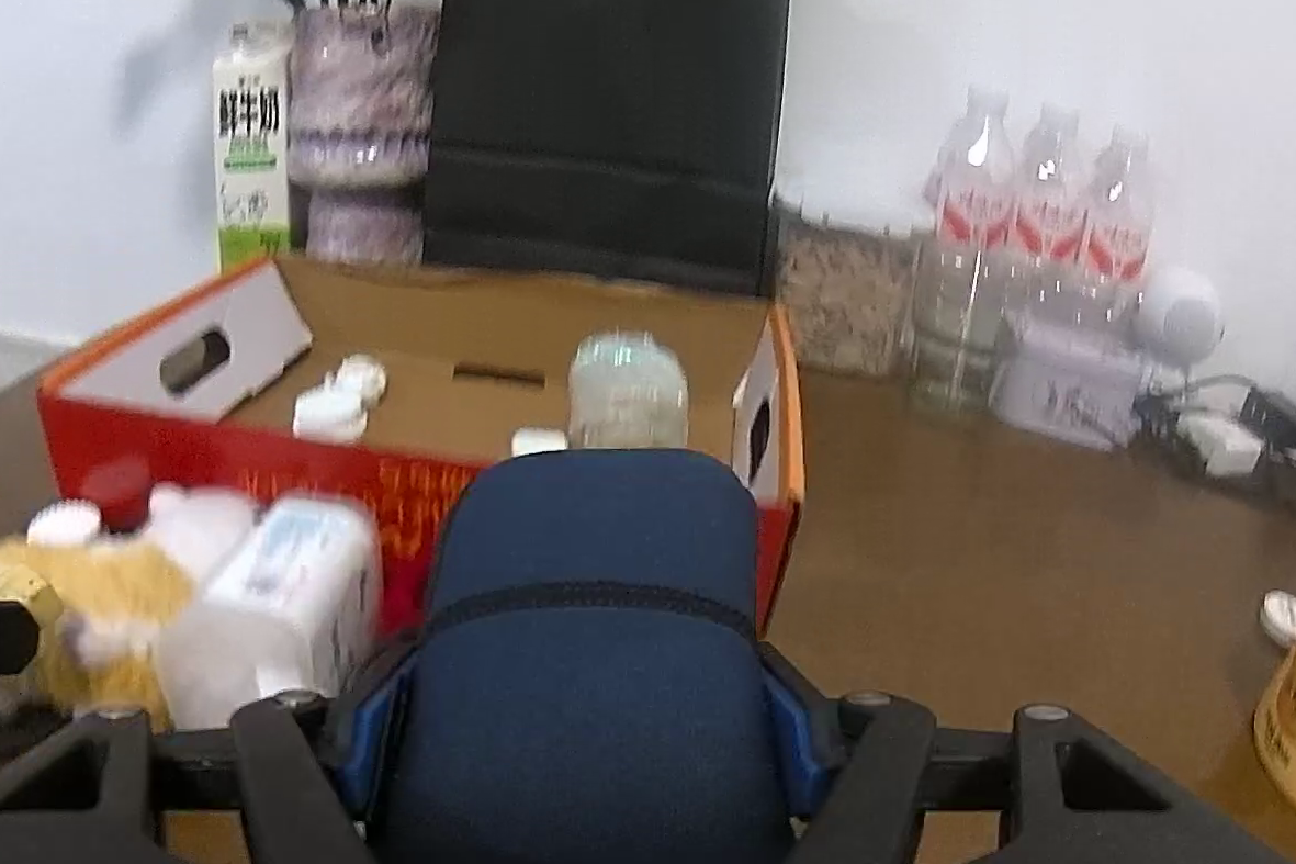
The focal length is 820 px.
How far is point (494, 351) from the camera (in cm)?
51.0
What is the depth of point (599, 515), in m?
0.147
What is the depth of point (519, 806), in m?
0.102
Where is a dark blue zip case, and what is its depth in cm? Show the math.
Pixel: (588, 641)
Edges: (409, 673), (761, 663)
Size in the image = sqrt((761 - 409)**2 + (673 - 663)**2) = 352 px
True size ~ 5.4 cm
Depth = focal length * true size / size in the image = 820 * 5.4 / 352 = 12.6 cm
